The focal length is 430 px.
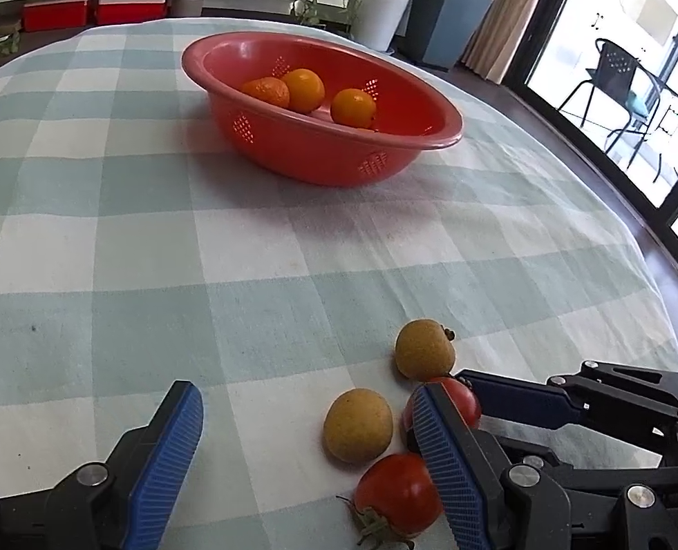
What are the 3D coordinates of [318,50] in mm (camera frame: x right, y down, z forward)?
(-15, -195, 335)

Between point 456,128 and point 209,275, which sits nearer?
point 209,275

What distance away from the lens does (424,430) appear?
112mm

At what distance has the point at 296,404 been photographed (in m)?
0.17

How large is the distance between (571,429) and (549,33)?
2.87 meters

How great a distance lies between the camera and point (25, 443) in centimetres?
11.5

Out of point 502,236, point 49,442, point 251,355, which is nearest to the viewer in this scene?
point 49,442

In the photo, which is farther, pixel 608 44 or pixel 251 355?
pixel 608 44

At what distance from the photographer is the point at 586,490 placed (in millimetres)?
97

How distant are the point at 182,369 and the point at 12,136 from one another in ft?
0.69

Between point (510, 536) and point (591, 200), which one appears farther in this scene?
point (591, 200)

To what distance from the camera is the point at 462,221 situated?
0.961 ft

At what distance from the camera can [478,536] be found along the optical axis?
2.66 inches

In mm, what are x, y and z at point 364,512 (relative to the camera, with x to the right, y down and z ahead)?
(10, 81, 130)

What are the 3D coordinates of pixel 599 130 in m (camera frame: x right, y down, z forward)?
(1.706, -0.933, 2.282)

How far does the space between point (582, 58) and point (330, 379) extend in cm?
302.8

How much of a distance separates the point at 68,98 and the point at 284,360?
0.896 feet

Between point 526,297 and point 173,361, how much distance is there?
0.22m

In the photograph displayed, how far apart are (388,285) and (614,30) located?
124.24 inches

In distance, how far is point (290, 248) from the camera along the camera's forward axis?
22.7 centimetres

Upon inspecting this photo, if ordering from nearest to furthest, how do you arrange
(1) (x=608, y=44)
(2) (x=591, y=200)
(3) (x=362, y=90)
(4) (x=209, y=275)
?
(4) (x=209, y=275)
(3) (x=362, y=90)
(2) (x=591, y=200)
(1) (x=608, y=44)

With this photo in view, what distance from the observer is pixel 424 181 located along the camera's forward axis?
1.021ft

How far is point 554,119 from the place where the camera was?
7.630ft
